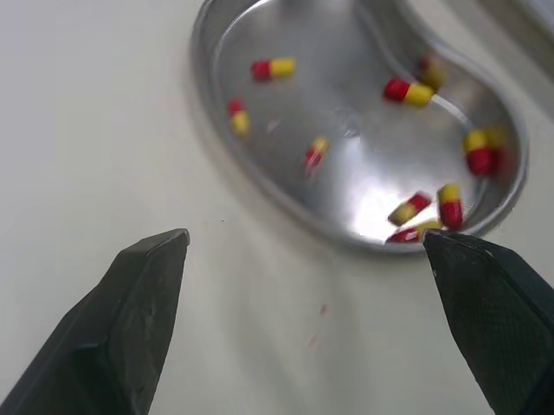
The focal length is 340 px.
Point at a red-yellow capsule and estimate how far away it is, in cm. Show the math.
Position in the image: (401, 91)
Edges: (386, 87), (431, 98)
Apparent span = sqrt((431 - 386)**2 + (98 - 87)**2) = 46 px
Physical span ~ 2.3 cm
Distance from the camera = focal length * physical span / apparent span = 340 * 2.3 / 46 = 17.0 cm
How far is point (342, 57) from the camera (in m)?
0.19
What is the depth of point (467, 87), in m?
0.16
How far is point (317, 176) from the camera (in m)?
0.16
